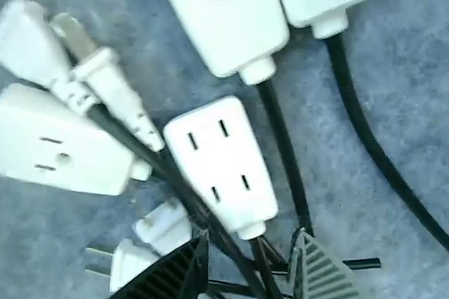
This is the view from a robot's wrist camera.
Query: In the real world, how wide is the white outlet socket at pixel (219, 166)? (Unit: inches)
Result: Roughly 1.1 inches
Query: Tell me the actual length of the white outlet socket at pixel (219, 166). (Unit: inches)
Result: Roughly 1.9 inches
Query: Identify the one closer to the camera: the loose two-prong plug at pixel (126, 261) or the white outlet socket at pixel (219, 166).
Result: The white outlet socket
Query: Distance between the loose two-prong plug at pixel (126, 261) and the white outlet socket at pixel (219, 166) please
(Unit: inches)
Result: Roughly 2.8 inches
